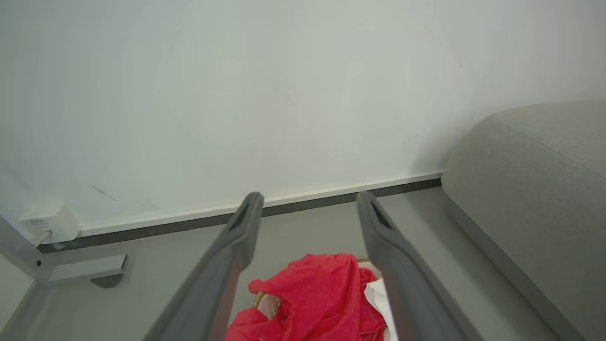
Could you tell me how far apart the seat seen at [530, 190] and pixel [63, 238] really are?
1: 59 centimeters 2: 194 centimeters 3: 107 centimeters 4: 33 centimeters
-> 3
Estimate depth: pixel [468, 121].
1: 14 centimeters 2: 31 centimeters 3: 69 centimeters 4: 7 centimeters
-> 3
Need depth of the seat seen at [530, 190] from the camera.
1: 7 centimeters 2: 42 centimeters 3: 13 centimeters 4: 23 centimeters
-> 2
